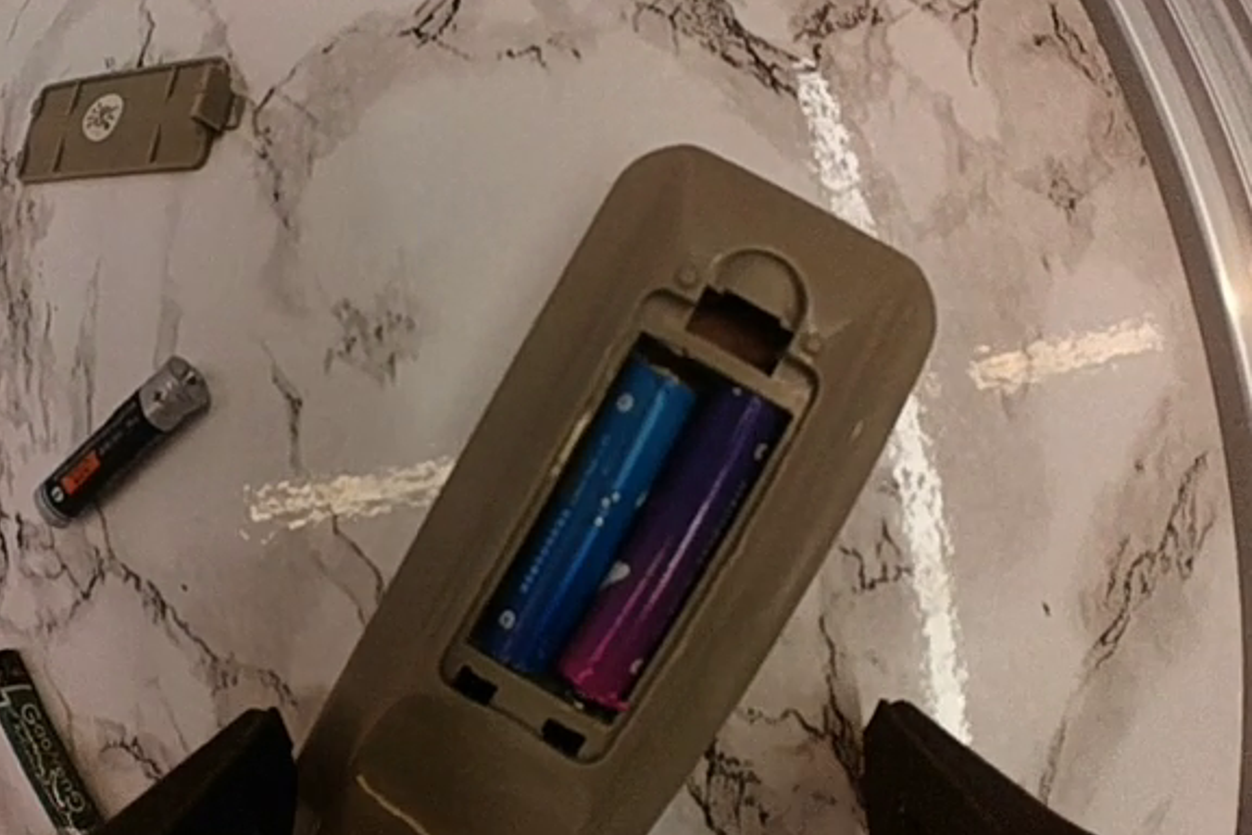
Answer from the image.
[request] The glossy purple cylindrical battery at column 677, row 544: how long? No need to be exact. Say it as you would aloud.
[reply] four centimetres
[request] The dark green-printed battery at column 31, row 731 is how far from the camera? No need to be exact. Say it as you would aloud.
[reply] eleven centimetres
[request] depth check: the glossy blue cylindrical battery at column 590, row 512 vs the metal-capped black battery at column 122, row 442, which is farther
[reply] the metal-capped black battery
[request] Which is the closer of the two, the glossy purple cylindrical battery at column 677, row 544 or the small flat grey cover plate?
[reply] the glossy purple cylindrical battery
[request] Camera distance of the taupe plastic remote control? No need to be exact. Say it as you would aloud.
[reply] nine centimetres
